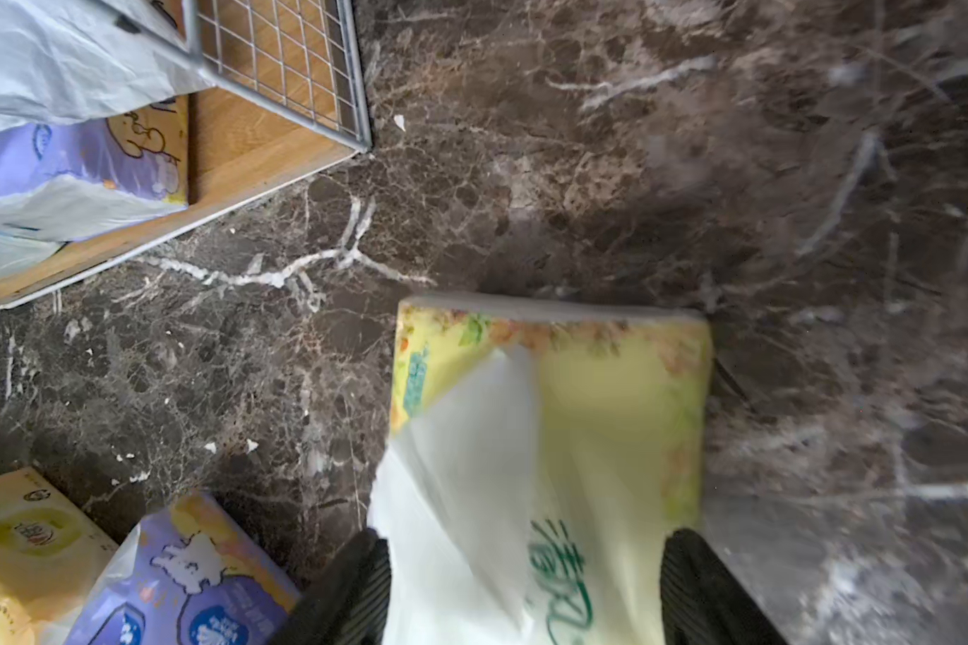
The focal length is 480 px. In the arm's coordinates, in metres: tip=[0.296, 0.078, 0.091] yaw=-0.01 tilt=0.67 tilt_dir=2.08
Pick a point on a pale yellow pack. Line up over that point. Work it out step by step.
Pale yellow pack: pixel (5, 560)
Where the gripper would land: (551, 513)
Gap right in the image ≈ -0.283 m
Gap up in the image ≈ -0.064 m
Image right, in the arm's axes = (cos(yaw), sin(yaw)) = (cos(-0.01), sin(-0.01)) = (1.000, -0.010)
Image up, in the arm's axes = (-sin(yaw), cos(yaw)) = (0.010, 1.000)
Move = gap right × image right + gap up × image up = -0.283 × (1.000, -0.010) + (-0.064) × (0.010, 1.000) = (-0.284, -0.061) m
Goal = tip + move = (0.296, 0.078) + (-0.284, -0.061) = (0.012, 0.017) m
Distance to move = √((-0.284)² + (-0.061)²) = 0.290 m
Already lined up (within 0.02 m)? 0.290 ≥ 0.02, so no
